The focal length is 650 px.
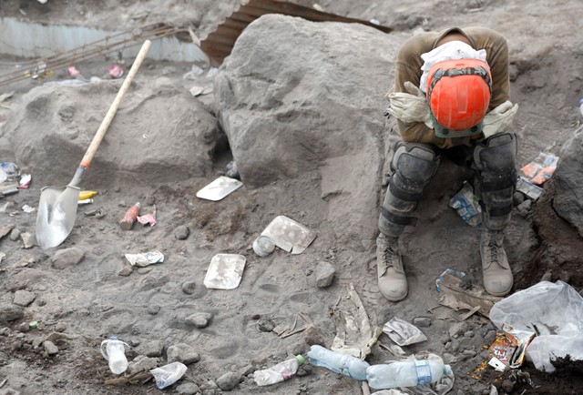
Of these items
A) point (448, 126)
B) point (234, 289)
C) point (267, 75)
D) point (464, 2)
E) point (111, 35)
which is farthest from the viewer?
point (111, 35)

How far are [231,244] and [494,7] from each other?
3.38 m

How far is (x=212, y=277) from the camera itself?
4.05 m

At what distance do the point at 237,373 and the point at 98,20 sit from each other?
5.74 meters

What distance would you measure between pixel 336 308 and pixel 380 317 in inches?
10.0

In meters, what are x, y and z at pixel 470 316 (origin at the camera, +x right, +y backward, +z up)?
(0.97, -3.55, -0.65)

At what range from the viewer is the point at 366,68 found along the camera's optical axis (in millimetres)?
4637

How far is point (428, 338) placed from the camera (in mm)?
3486

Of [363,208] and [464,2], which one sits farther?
[464,2]

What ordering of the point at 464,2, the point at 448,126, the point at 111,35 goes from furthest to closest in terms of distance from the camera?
the point at 111,35 → the point at 464,2 → the point at 448,126

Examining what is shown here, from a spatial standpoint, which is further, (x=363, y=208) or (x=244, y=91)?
(x=244, y=91)

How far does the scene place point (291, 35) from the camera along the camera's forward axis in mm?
4855

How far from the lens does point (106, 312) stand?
12.3 feet

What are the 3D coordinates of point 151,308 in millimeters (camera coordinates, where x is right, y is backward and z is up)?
(-808, -3775, -640)

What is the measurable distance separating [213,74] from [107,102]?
1.37 m

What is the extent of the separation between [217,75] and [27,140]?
63.5 inches

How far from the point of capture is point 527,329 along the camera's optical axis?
132 inches

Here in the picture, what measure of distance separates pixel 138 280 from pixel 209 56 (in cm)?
299

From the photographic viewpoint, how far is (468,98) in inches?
122

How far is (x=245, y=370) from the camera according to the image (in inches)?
131

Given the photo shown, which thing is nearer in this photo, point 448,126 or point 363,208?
point 448,126

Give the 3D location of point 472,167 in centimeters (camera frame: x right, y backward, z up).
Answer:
(99, -359, 16)

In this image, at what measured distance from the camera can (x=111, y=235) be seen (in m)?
4.58
